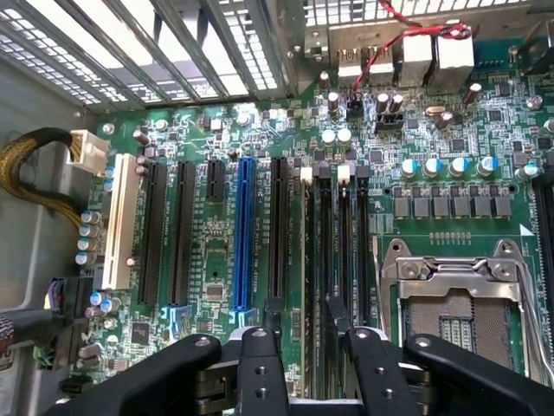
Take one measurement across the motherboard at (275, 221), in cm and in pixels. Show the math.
Physical size ≈ 27.1 cm
Opposite edges: (84, 221), (539, 221)
Size in the image = 539 − 84 = 455 px
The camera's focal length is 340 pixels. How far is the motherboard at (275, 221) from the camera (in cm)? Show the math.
Depth = focal length × physical size / size in the image = 340 × 27.1 / 455 = 20.3 cm
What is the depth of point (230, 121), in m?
0.226
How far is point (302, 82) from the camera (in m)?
0.217
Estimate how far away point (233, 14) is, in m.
0.149
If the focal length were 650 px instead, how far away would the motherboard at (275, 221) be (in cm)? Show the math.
Depth = focal length × physical size / size in the image = 650 × 27.1 / 455 = 38.7 cm
